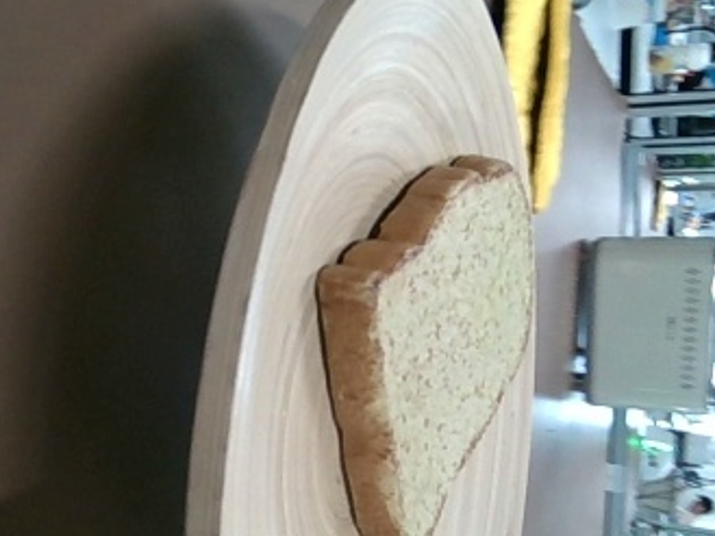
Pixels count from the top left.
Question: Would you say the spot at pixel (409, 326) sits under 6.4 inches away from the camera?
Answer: No

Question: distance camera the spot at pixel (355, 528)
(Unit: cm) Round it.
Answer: 28 centimeters

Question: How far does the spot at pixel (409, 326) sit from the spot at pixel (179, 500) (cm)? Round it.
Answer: 9 centimeters

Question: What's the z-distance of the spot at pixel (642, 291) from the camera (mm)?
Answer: 1233 millimeters

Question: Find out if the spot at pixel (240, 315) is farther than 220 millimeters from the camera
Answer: No

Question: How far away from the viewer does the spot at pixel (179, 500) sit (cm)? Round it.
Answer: 26 centimeters

